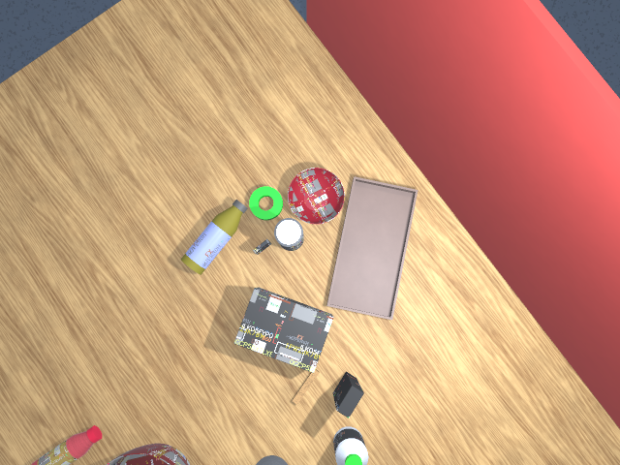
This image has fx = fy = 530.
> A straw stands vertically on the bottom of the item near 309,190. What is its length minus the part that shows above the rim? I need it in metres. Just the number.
0.041
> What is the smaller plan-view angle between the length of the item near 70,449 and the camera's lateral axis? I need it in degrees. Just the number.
34
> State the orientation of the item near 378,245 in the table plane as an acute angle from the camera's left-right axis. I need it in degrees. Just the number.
78
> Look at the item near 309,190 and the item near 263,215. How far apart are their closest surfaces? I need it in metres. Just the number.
0.018
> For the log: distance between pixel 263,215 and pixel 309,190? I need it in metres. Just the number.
0.111
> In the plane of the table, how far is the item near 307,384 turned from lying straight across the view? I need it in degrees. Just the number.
55
